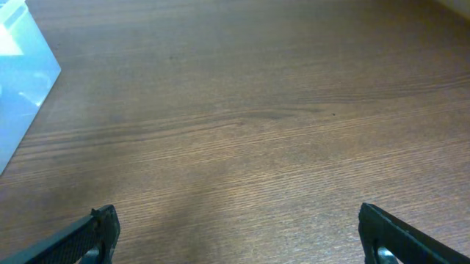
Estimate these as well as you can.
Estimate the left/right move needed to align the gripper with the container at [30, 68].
For the container at [30, 68]: 9.0 inches left.
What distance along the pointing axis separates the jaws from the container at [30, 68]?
Close to 7.7 inches.
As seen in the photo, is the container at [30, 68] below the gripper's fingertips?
No.
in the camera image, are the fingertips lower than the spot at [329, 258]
No.
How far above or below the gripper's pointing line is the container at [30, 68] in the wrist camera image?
Around 1.0 inches up, I think.
